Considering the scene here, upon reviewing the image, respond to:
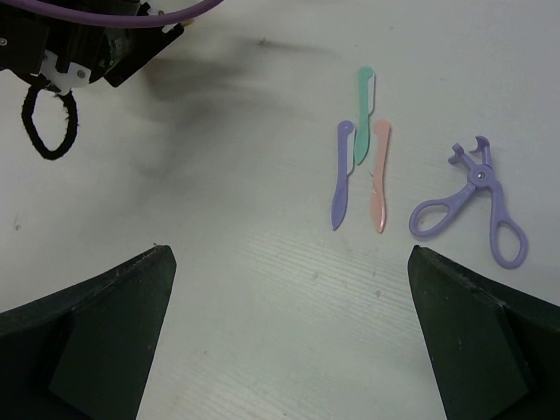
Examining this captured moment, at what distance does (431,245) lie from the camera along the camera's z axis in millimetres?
305

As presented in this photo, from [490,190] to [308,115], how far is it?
178mm

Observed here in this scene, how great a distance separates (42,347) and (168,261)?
7.3 centimetres

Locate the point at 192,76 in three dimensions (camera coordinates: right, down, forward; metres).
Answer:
(-0.102, -0.156, 0.458)

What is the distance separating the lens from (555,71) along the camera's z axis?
322mm

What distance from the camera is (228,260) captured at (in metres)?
0.357

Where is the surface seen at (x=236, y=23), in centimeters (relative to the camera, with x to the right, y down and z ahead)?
(-5.2, -22.4, 46.7)

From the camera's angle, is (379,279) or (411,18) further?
(411,18)

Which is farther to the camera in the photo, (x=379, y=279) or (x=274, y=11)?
(x=274, y=11)

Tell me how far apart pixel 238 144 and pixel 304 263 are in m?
0.145

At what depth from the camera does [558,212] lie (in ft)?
0.930

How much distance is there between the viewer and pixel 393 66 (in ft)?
1.230

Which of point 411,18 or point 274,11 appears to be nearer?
point 411,18

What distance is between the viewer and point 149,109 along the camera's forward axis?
0.461 m

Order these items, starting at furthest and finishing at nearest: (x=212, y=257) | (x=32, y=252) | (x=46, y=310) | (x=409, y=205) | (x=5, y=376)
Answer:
(x=32, y=252)
(x=212, y=257)
(x=409, y=205)
(x=46, y=310)
(x=5, y=376)

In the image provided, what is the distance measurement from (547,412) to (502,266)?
0.243 meters

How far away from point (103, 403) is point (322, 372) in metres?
0.227

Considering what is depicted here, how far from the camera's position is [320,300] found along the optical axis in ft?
1.042

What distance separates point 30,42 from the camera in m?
0.256

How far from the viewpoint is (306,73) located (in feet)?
1.330

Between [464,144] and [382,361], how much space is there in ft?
0.616

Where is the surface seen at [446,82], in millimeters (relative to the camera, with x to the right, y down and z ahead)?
(152, -116, 350)

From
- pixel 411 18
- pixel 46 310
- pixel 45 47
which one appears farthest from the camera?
pixel 411 18
